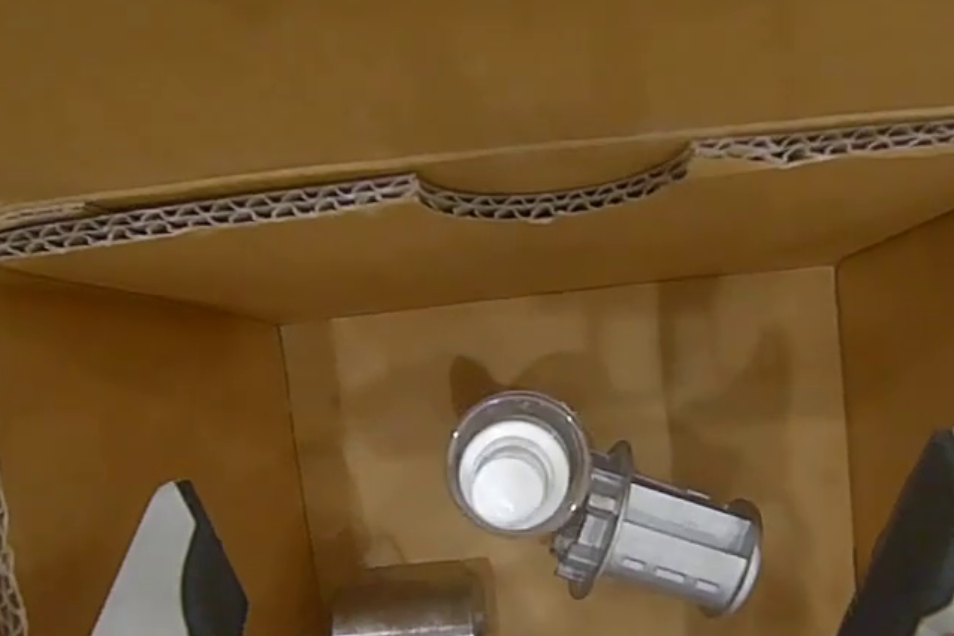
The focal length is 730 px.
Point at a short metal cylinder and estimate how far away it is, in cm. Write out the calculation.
Location: (402, 623)
Edges: (331, 631), (489, 616)
Span in pixels = √((489 - 331)² + (631 - 616)²) = 159 px
Physical span ≈ 5.5 cm
Depth = focal length × physical span / span in pixels = 730 × 5.5 / 159 = 25.3 cm
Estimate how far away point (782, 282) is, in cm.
27.6
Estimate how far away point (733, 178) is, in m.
0.137
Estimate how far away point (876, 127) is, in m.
0.129
